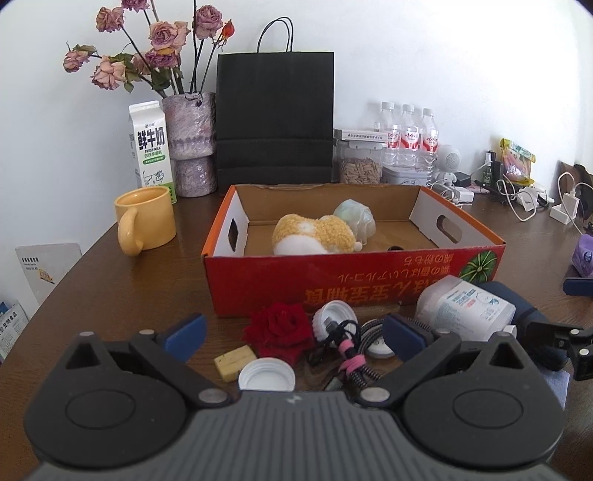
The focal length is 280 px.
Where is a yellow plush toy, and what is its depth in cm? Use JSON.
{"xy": [297, 236], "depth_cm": 30.2}
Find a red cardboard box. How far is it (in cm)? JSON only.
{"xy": [441, 241], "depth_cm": 37.6}
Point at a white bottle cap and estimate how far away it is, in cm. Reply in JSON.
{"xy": [266, 373], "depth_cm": 18.8}
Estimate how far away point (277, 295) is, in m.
0.247
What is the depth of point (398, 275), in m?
0.249
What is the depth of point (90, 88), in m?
0.517
